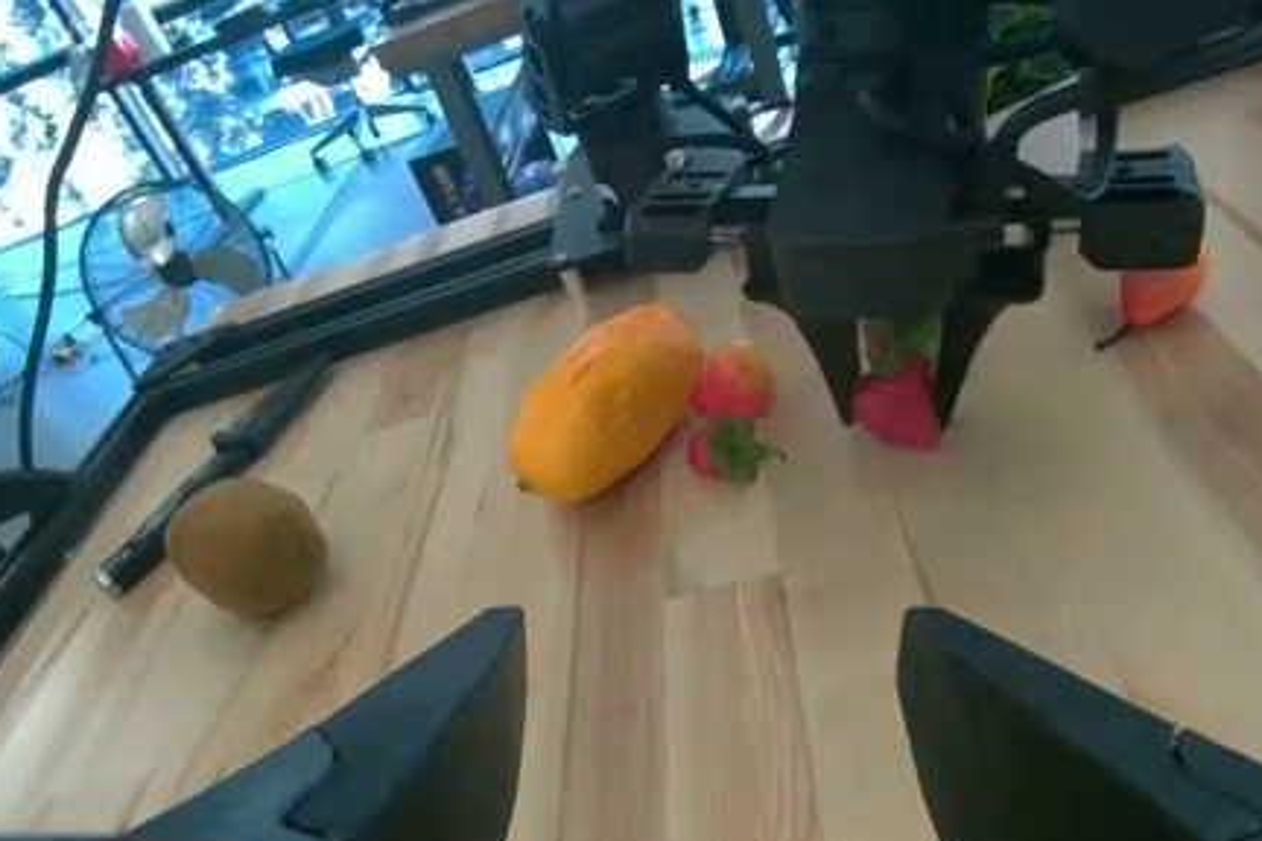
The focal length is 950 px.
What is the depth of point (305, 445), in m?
0.54
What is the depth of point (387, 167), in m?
3.73
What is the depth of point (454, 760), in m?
0.07
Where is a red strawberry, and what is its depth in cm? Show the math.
Pixel: (901, 419)
Opposite edges: (857, 408), (933, 408)
Span in pixels = 933 - 857 = 76 px
Real span ~ 2.8 cm
Depth = focal length * real span / span in pixels = 950 * 2.8 / 76 = 35.0 cm
